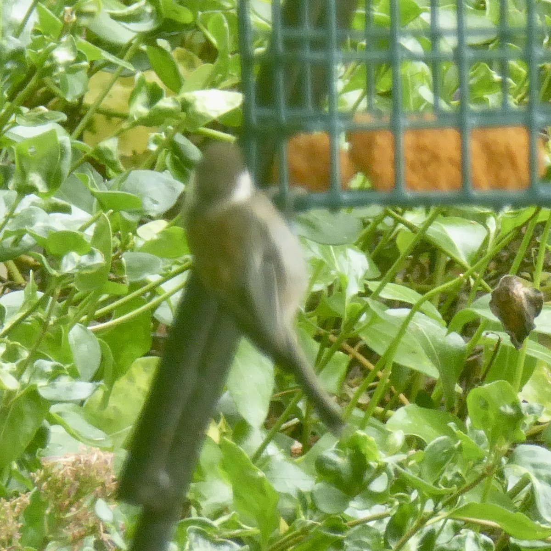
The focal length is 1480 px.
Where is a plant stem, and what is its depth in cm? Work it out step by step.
Pixel: (105, 90)
Endpoints: (72, 138), (139, 38)
Apparent size = sqrt((139 - 72)**2 + (138 - 38)**2) = 120 px
True size ~ 5.0 cm
Distance from the camera = focal length * true size / apparent size = 1480 * 5.0 / 120 = 61.7 cm
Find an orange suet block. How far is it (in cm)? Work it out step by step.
Pixel: (446, 157)
Endpoints: (350, 154), (543, 160)
Apparent size = sqrt((543 - 350)**2 + (160 - 154)**2) = 193 px
True size ~ 6.8 cm
Distance from the camera = focal length * true size / apparent size = 1480 * 6.8 / 193 = 52.1 cm
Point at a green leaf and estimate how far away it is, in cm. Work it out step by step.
Pixel: (250, 491)
Endpoints: (224, 438), (272, 532)
Apparent size = sqrt((272 - 224)**2 + (532 - 438)**2) = 106 px
True size ~ 3.9 cm
Distance from the camera = focal length * true size / apparent size = 1480 * 3.9 / 106 = 54.5 cm
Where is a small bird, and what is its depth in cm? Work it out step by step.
Pixel: (252, 264)
Endpoints: (204, 154), (336, 433)
Apparent size = sqrt((336 - 204)**2 + (433 - 154)**2) = 309 px
True size ~ 11.4 cm
Distance from the camera = focal length * true size / apparent size = 1480 * 11.4 / 309 = 54.6 cm
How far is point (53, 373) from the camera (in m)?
0.519
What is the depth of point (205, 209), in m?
0.570
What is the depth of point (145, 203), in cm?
56.2
